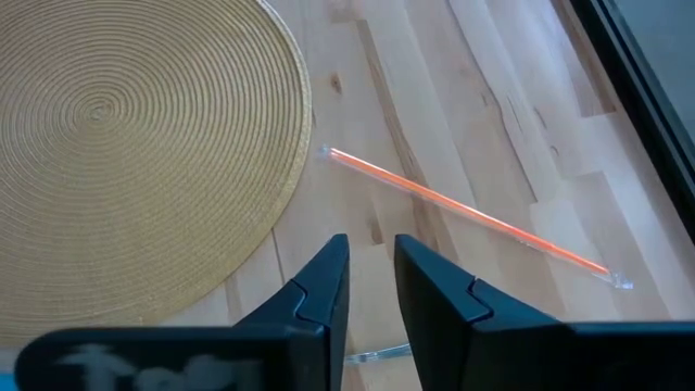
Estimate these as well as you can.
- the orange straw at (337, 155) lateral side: left
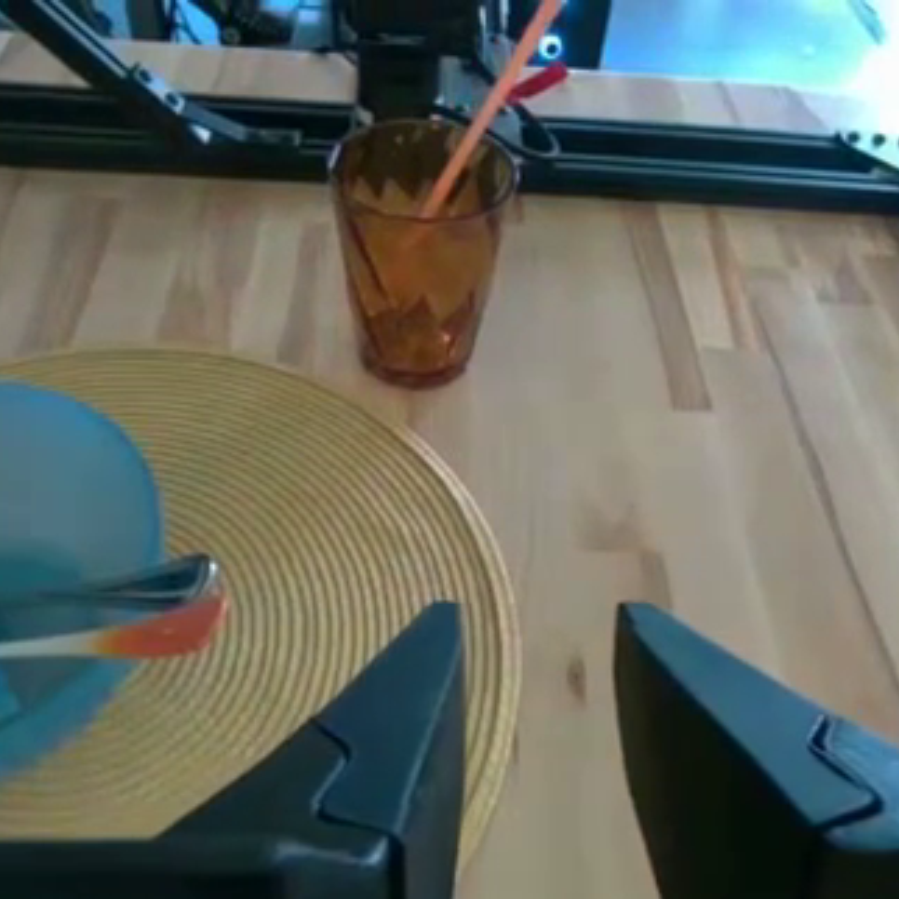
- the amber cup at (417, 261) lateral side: left
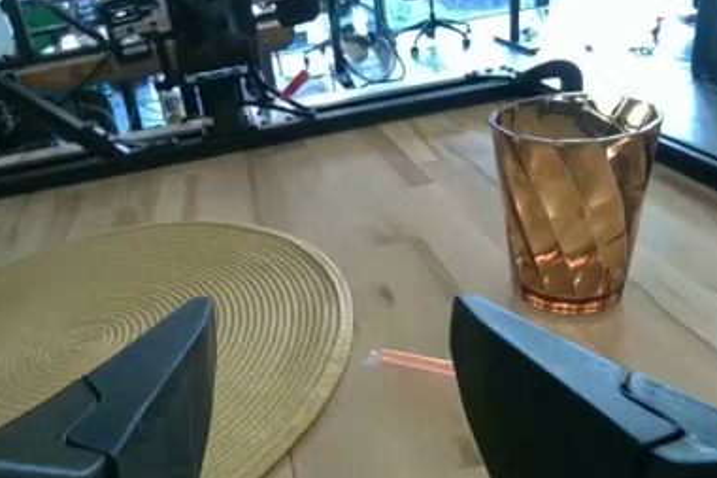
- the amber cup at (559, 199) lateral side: right
